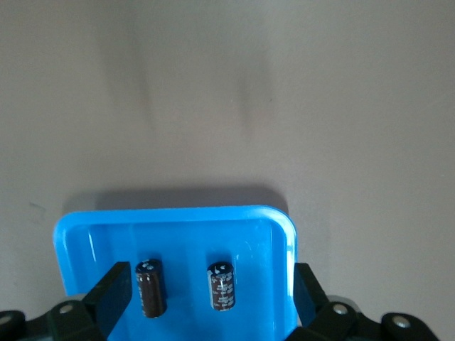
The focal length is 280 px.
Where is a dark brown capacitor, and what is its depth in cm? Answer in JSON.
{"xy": [149, 270], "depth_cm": 31.0}
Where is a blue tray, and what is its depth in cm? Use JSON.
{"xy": [252, 237], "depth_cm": 31.6}
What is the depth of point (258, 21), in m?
0.260
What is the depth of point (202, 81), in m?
0.278
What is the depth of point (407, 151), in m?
0.282
